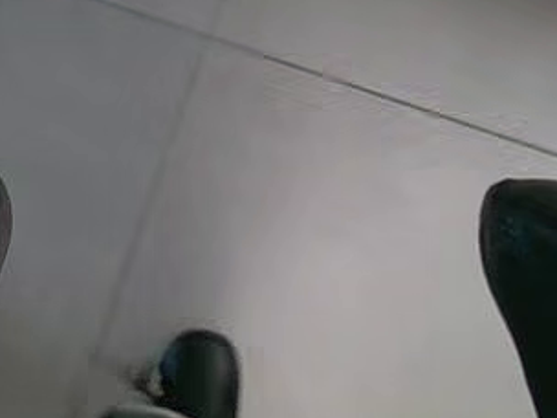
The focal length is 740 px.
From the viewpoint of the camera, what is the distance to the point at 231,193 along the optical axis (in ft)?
2.10

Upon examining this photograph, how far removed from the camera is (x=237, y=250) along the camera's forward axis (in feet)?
2.11

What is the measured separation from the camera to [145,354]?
25.38 inches

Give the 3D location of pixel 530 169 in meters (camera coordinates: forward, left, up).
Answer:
(0.648, -0.211, 0.035)

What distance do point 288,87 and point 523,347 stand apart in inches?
21.65

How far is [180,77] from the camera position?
0.63 meters

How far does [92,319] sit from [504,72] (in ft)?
1.34

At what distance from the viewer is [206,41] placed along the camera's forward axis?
0.63 m

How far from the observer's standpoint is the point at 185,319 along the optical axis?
0.64m

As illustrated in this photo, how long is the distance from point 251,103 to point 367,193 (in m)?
0.12

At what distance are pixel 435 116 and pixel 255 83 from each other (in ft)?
0.51

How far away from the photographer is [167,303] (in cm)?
64.2

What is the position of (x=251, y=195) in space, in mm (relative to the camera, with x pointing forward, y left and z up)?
(640, 23, 12)

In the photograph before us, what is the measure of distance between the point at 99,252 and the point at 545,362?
0.58m

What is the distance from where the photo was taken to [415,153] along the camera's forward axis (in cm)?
64.3

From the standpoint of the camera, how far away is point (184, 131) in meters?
0.63

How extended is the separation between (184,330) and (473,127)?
301 millimetres

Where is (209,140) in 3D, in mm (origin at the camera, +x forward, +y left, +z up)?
(634, 59, 59)
